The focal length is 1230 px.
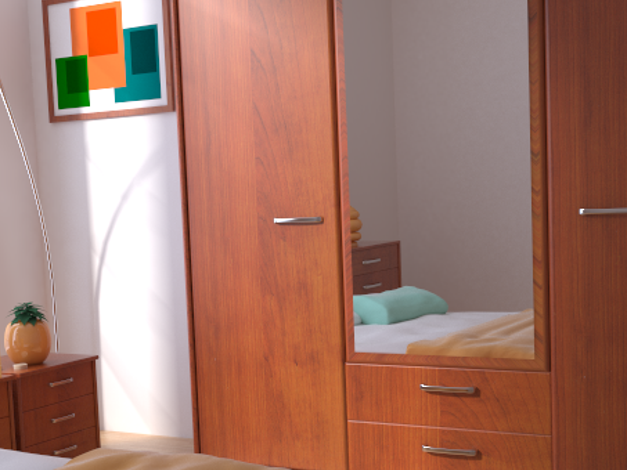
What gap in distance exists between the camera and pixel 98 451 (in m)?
3.25

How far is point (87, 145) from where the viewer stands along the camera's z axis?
16.8 feet

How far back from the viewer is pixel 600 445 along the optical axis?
3.72 meters

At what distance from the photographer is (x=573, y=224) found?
3720mm

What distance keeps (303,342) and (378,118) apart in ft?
2.59

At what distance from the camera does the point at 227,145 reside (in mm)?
4260

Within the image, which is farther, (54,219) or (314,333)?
(54,219)

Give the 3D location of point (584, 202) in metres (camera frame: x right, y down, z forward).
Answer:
(0.78, -0.09, 3.70)

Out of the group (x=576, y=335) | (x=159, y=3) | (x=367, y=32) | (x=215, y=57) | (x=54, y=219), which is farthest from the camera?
(x=54, y=219)

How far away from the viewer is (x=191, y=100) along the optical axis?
4.32 meters

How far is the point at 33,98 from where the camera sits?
525cm

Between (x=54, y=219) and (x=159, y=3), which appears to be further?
(x=54, y=219)

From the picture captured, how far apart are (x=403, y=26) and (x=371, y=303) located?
88 cm

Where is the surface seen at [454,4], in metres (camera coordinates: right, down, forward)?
(0.42, -0.69, 3.84)

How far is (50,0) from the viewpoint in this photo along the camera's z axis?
5146 mm

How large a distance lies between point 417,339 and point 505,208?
1.66 ft

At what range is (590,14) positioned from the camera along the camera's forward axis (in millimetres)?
3664

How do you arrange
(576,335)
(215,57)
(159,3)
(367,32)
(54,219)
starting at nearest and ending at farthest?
(576,335)
(367,32)
(215,57)
(159,3)
(54,219)

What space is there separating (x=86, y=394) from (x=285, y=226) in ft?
3.28

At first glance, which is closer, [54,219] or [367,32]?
[367,32]

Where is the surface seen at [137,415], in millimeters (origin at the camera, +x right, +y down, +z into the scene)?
(-737, 760, 5098)

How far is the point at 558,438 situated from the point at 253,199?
1272 mm

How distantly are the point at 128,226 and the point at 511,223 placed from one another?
1.85m
